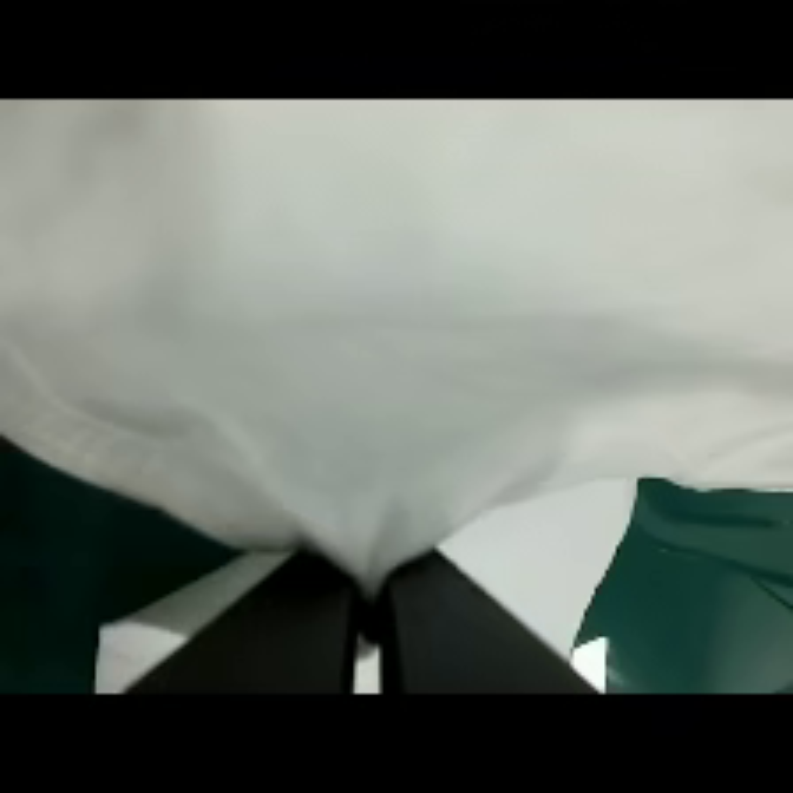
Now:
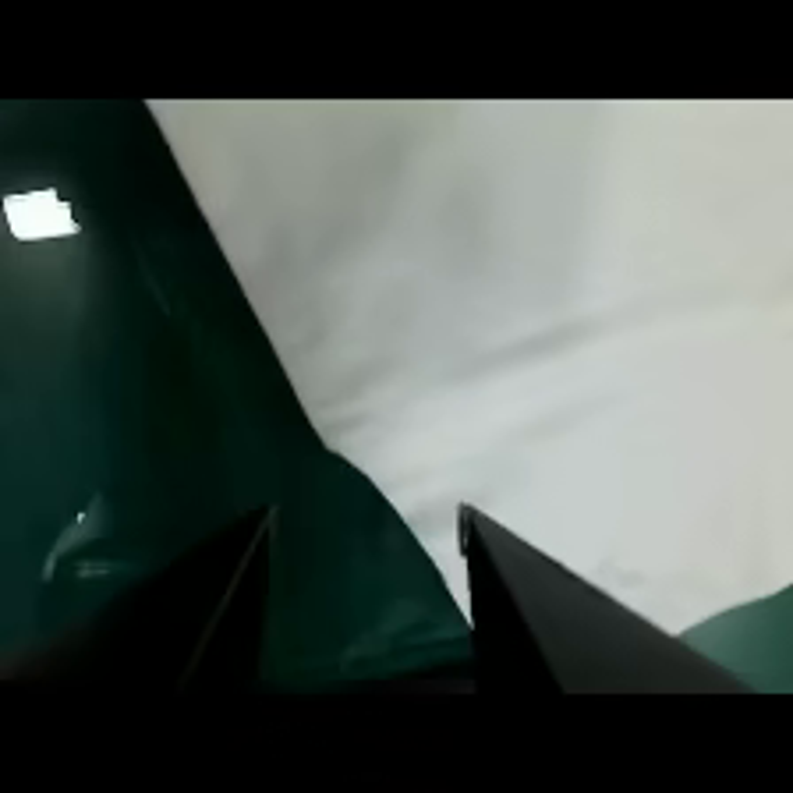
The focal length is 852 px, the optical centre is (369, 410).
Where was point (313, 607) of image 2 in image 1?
out of view
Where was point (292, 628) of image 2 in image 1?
out of view
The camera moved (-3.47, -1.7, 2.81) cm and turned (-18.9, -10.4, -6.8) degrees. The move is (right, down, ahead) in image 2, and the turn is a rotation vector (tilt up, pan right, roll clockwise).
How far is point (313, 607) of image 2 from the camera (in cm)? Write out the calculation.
Same point in image 1: out of view, so can't triangulate
Depth ≈ 31.3 cm
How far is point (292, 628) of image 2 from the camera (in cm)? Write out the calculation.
Same point in image 1: out of view, so can't triangulate
Depth ≈ 31.6 cm
